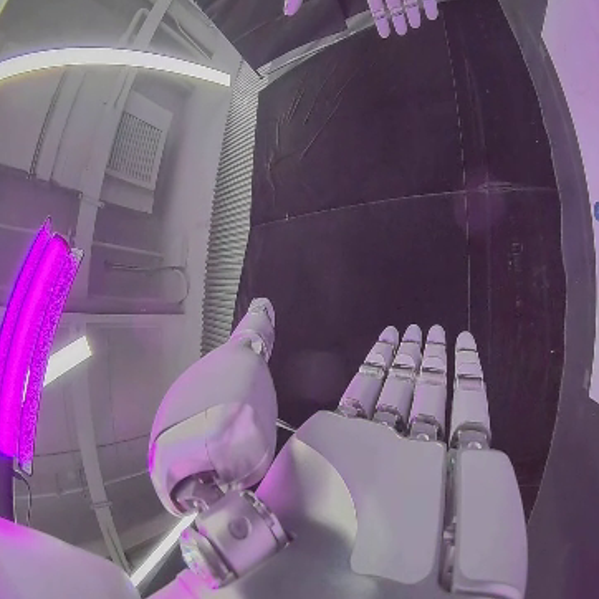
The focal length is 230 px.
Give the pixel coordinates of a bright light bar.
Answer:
(30, 345)

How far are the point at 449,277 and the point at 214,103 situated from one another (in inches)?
80.37

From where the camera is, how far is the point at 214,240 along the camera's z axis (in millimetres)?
1394

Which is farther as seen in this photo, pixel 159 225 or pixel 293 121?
pixel 159 225

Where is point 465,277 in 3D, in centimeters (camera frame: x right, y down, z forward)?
(51.8, -5.2, 57.7)

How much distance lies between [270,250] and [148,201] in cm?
136.8

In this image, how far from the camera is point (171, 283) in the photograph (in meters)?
1.64

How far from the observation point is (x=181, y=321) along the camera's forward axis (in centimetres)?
160.1

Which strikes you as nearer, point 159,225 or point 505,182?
point 505,182

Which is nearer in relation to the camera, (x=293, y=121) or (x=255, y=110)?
(x=293, y=121)

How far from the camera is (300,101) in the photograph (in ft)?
3.25

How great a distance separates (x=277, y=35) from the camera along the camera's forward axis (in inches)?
34.60

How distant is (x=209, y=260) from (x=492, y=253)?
58.81 inches

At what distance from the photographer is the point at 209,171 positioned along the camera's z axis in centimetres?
150.7

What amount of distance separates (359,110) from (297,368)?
915mm

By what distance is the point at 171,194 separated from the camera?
1713 millimetres

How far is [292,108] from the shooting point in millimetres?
1022

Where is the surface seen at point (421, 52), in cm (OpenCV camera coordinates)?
(46.3, -79.9, 59.2)
